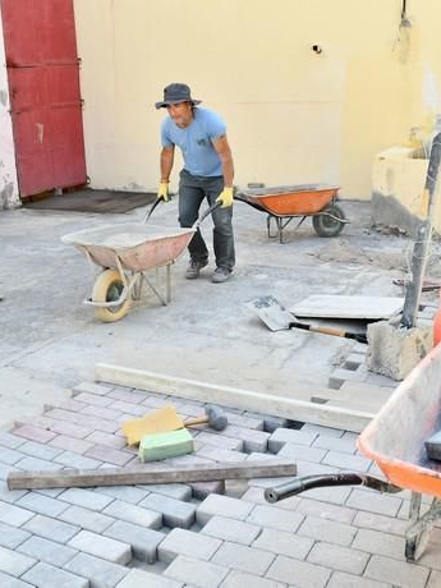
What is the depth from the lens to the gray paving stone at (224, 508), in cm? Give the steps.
Edge pixels: (195, 510), (253, 506)
Real span parallel to the image plane ≈ 23.6 cm
Apparent span = sqrt((253 - 195)^2 + (510 - 506)^2) = 58 px
Focal length ≈ 720 px
Distance from the camera = focal length * real span / apparent span = 720 * 23.6 / 58 = 293.0 cm
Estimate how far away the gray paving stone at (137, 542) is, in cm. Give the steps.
Edge pixels: (103, 531), (157, 550)
Real span parallel to the image plane ≈ 22.0 cm
Apparent span = sqrt((157 - 103)^2 + (550 - 531)^2) = 57 px
Distance from the camera = focal length * real span / apparent span = 720 * 22.0 / 57 = 277.9 cm
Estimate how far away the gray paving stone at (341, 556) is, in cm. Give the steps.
Edge pixels: (310, 550), (365, 566)
Real span parallel to the image plane ≈ 20.5 cm
Apparent span = sqrt((365 - 310)^2 + (566 - 550)^2) = 57 px
Distance from the camera = focal length * real span / apparent span = 720 * 20.5 / 57 = 258.9 cm
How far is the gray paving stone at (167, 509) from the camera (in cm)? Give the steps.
Edge pixels: (139, 503), (194, 519)
Real span parallel to the image plane ≈ 23.5 cm
Apparent span = sqrt((194 - 139)^2 + (519 - 503)^2) = 57 px
Distance from the camera = focal length * real span / apparent span = 720 * 23.5 / 57 = 296.8 cm
